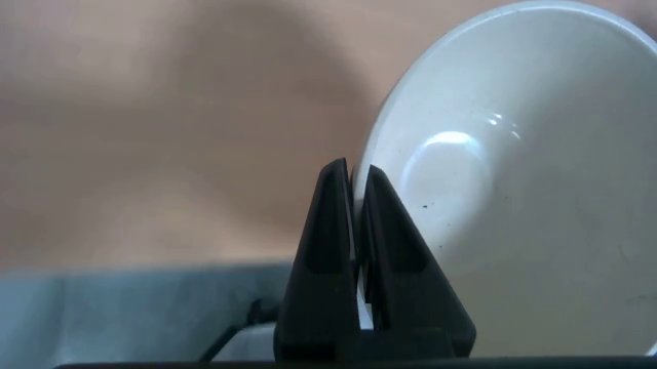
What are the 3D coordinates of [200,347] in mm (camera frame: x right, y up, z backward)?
(-331, -416, -864)

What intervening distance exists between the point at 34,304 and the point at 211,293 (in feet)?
1.216

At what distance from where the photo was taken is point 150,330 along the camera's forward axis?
0.824m

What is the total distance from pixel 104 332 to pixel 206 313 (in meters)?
0.232

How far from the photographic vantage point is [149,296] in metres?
0.836

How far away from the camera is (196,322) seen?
2.855ft

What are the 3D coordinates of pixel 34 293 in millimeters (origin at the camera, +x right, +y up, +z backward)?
(-552, -199, -622)

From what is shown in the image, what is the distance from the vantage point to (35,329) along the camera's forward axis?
0.636m

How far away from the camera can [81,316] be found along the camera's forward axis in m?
0.772

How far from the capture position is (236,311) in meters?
0.916

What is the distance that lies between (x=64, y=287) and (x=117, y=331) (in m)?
0.158

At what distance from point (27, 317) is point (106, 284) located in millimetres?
202

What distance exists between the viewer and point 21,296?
0.569 meters

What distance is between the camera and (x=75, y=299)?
77.2 centimetres

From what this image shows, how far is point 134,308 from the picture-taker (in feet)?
2.686

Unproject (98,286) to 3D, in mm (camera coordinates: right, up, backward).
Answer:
(-549, -236, -792)
